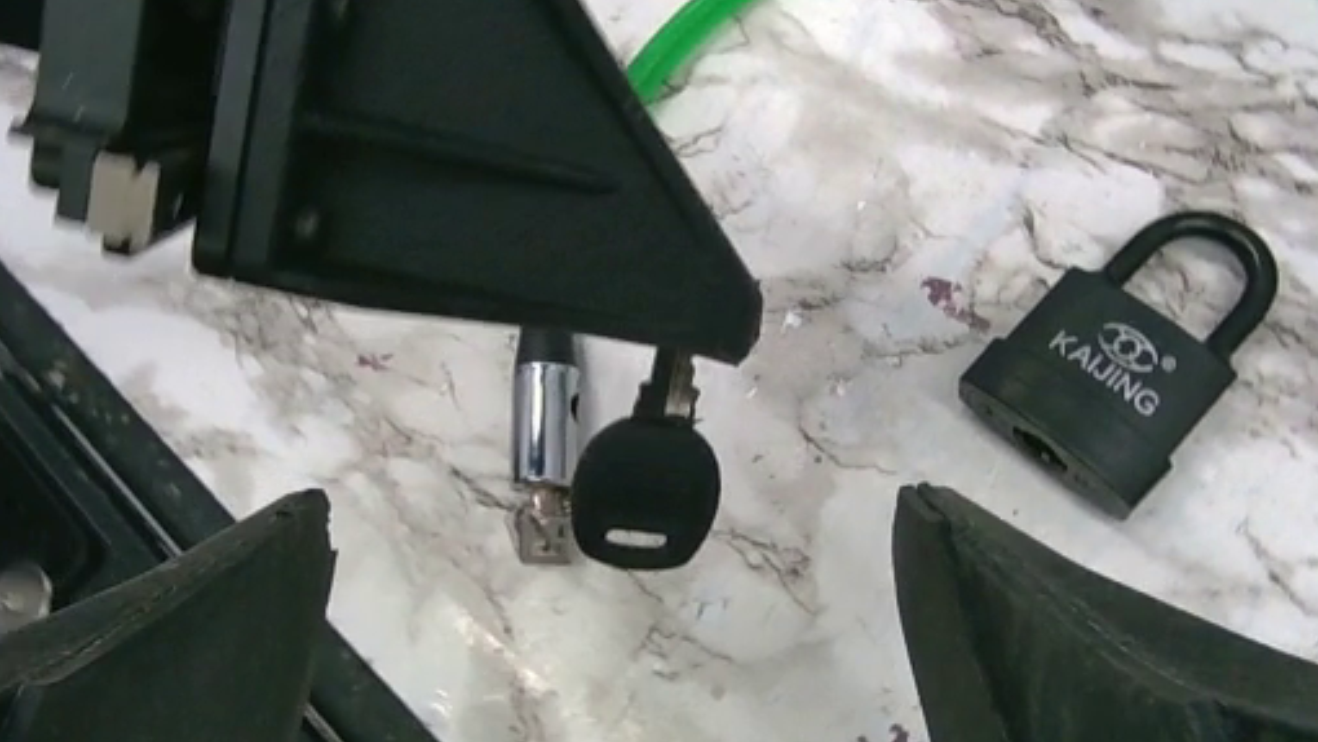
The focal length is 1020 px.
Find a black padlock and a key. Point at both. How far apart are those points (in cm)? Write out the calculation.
Black padlock: pixel (1094, 386), depth ~ 26.8 cm
Key: pixel (644, 477), depth ~ 17.9 cm
Gap across the image ~ 11.9 cm
Depth gap = 26.8 - 17.9 = 8.9 cm
Total distance = sqrt(gap across the image**2 + depth gap**2) = sqrt(11.9**2 + 8.9**2) = 14.9 cm
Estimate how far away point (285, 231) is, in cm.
13.5
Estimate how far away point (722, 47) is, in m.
0.367
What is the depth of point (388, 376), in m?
0.367
